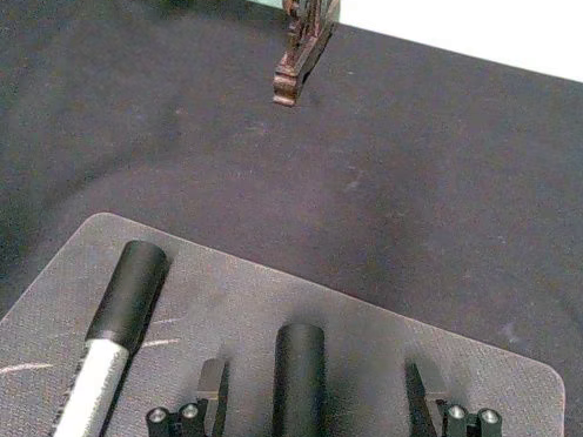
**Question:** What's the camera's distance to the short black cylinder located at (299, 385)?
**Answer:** 0.163 m.

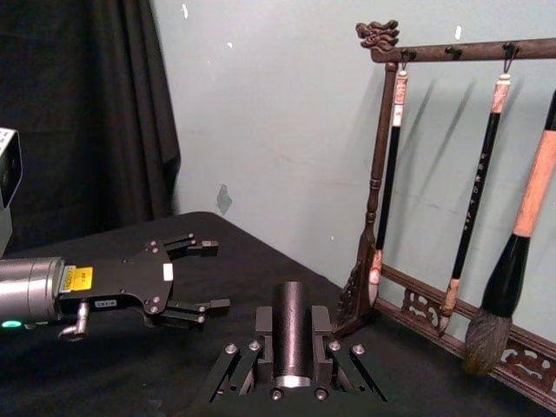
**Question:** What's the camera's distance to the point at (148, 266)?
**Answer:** 0.322 m.

